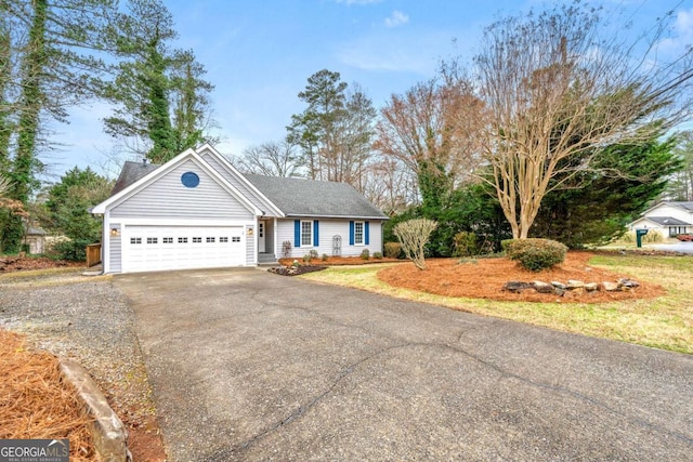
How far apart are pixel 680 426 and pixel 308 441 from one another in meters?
2.88

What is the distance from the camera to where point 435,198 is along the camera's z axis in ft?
58.3

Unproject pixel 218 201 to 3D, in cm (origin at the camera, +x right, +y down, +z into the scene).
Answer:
(-554, -126, 1298)

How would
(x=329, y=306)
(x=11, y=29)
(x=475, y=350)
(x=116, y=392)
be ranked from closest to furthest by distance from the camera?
(x=116, y=392), (x=475, y=350), (x=329, y=306), (x=11, y=29)

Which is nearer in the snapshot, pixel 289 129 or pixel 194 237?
pixel 194 237

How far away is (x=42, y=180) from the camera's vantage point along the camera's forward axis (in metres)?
16.2

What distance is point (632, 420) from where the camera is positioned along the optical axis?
7.90 ft

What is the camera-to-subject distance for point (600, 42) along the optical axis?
32.7 ft

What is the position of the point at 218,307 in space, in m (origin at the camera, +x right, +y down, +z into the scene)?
(-2.61, 1.56, 6.11)

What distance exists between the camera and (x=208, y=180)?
1286 centimetres

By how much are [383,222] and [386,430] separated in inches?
679

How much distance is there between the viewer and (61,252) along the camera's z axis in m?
15.5

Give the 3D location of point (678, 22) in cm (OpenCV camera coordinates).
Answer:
(991, -624, 897)

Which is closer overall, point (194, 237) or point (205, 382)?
point (205, 382)

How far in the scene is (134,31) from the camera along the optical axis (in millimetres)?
15484

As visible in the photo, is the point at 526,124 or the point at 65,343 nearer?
the point at 65,343

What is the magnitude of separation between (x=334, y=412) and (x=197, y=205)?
1206 centimetres

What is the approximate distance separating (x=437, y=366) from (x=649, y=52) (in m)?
12.8

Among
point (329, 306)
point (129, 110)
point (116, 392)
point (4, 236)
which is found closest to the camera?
point (116, 392)

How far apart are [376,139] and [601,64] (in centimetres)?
1420

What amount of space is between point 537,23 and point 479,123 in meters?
3.60

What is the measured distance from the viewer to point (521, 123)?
11.7 m

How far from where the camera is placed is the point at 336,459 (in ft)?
6.58
